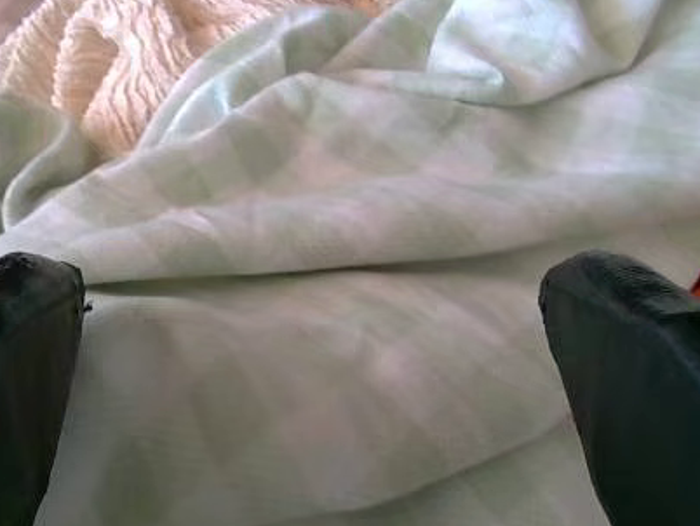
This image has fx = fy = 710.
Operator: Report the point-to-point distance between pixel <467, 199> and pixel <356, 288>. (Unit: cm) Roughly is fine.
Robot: It comes to 3 centimeters.
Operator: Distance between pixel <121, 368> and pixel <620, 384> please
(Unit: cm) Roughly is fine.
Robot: About 6 centimeters apart.
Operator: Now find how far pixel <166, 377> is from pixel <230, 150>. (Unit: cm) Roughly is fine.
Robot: Looks like 6 centimeters.
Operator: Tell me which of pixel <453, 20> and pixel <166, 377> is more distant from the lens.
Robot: Pixel <453, 20> is further away.
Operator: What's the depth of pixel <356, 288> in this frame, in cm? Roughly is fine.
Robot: 13 centimeters from the camera.
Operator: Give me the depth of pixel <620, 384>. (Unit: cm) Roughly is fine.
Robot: Roughly 9 centimeters.
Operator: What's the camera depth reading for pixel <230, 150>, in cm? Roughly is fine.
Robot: That's 15 centimeters.
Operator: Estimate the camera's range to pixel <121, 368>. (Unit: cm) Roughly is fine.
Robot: Roughly 10 centimeters.
